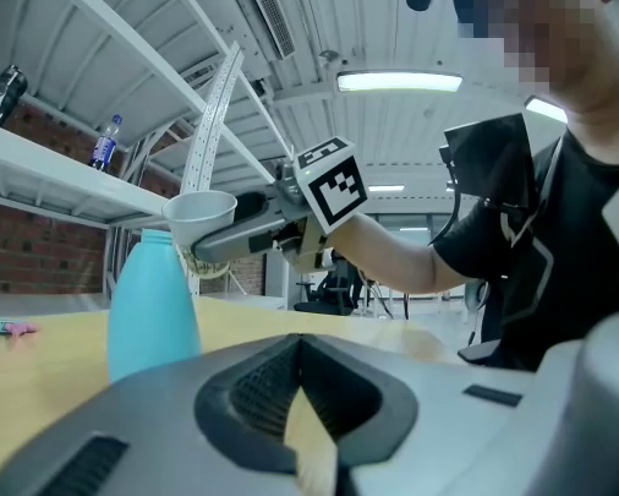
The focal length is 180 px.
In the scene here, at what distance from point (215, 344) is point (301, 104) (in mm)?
2642

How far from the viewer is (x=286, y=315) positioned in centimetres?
43.7

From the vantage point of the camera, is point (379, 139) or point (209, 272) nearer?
point (209, 272)

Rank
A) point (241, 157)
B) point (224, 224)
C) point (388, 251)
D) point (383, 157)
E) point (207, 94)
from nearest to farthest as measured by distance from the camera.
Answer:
point (224, 224), point (388, 251), point (207, 94), point (241, 157), point (383, 157)

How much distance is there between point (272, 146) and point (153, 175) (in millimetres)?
916

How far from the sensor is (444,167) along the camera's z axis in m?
3.084

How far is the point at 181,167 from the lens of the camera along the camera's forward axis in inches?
36.93

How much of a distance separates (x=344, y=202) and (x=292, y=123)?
2.781 m

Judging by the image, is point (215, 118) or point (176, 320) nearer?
point (176, 320)

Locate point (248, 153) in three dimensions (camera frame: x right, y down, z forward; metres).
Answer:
(-0.313, -0.492, 0.867)

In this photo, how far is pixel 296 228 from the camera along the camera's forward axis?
0.681ft

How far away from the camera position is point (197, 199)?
19.3cm

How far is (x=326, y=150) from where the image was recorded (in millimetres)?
182

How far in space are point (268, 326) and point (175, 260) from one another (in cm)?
26.3

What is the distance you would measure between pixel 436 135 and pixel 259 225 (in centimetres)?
343.6

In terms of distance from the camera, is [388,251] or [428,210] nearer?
[388,251]

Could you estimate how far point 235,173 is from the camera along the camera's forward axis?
1066 mm

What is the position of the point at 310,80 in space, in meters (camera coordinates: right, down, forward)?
(0.024, -1.863, 1.621)

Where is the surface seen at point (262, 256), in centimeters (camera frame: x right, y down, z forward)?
(-63.8, 11.8, 244.8)

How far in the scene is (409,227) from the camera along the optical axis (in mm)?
4844

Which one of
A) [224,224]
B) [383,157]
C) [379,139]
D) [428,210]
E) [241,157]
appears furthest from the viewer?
[428,210]

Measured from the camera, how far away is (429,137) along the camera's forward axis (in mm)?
2403

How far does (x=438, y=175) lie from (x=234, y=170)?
383.8 cm
